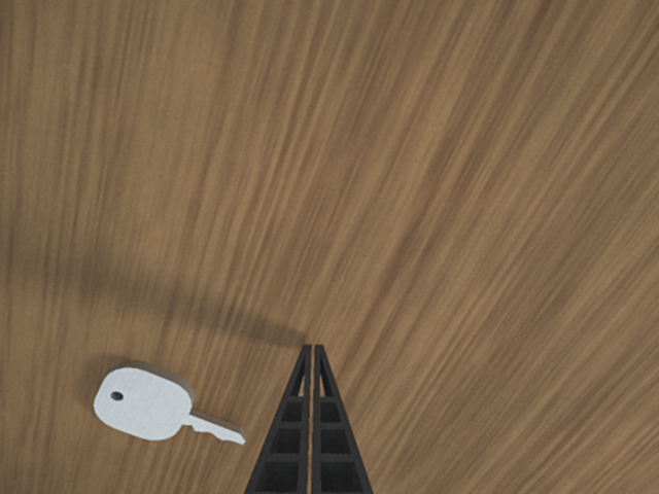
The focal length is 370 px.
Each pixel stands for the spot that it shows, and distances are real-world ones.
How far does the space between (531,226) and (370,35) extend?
0.064 meters

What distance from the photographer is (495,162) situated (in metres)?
0.092

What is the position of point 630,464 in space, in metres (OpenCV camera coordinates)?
(0.113, 0.082, 0.139)

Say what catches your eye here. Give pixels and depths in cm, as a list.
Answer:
- key (154,403): 11.6 cm

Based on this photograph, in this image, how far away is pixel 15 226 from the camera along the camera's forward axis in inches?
3.75

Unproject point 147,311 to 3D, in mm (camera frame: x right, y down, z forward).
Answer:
(-52, 19, 106)

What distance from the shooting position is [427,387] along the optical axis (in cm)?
12.1

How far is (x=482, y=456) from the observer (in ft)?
0.442

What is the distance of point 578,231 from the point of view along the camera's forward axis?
0.329ft

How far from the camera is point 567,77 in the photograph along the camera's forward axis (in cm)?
8.5

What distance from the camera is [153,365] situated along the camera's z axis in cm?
11.4

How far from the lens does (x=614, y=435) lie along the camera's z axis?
0.132 m
